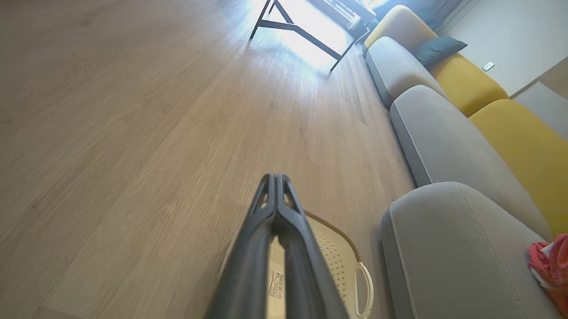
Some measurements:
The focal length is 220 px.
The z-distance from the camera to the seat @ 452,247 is fifty-two centimetres.
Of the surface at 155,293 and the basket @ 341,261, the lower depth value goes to the surface at 155,293.
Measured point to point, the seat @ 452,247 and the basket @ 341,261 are twenty-eight centimetres apart.
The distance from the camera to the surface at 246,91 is ninety-five centimetres.
